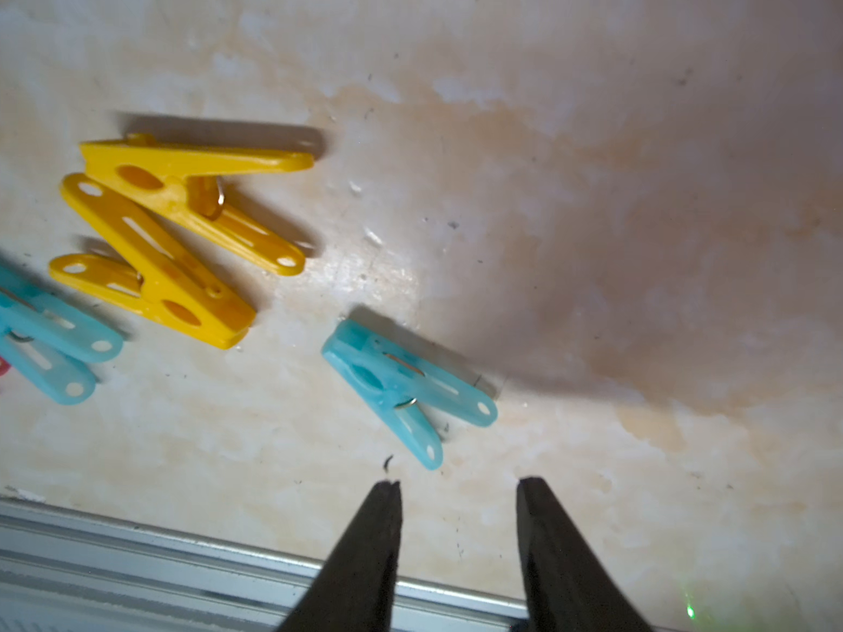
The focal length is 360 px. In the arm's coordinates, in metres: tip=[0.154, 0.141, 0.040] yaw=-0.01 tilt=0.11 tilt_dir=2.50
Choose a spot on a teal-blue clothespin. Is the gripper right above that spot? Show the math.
Teal-blue clothespin: pixel (399, 388)
Spot straight below the gripper: (463, 417)
Error right in the picture ≈ -0.019 m
Error up in the picture ≈ 0.020 m
Picture right, in the arm's axes = (cos(yaw), sin(yaw)) = (cos(-0.01), sin(-0.01)) = (1.000, -0.010)
Picture up, in the arm's axes = (-sin(yaw), cos(yaw)) = (0.010, 1.000)
Move = error right · picture right + error up · picture up = -0.019 · (1.000, -0.010) + 0.020 · (0.010, 1.000) = (-0.019, 0.020) m
Target = tip + move = (0.154, 0.141) + (-0.019, 0.020) = (0.135, 0.161) m
Length of the move = √((-0.019)² + 0.020²) = 0.028 m
Lined up (within 0.02 m)? 0.028 ≥ 0.02, so no
